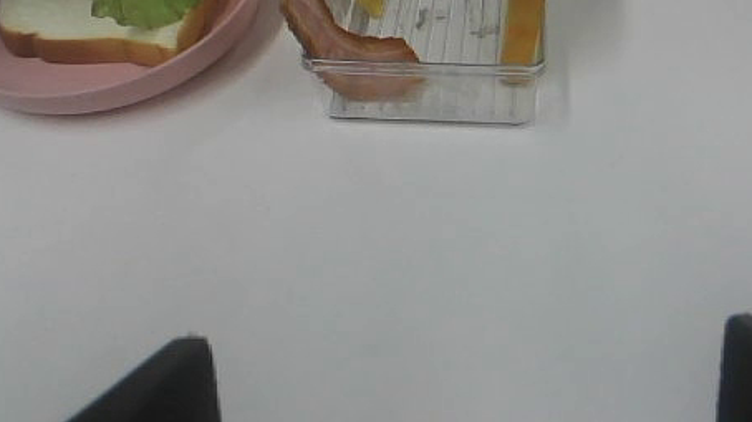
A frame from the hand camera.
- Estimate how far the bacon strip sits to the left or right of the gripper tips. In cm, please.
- Left: 6.4 centimeters
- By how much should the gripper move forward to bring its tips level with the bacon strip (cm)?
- Approx. 34.4 centimeters
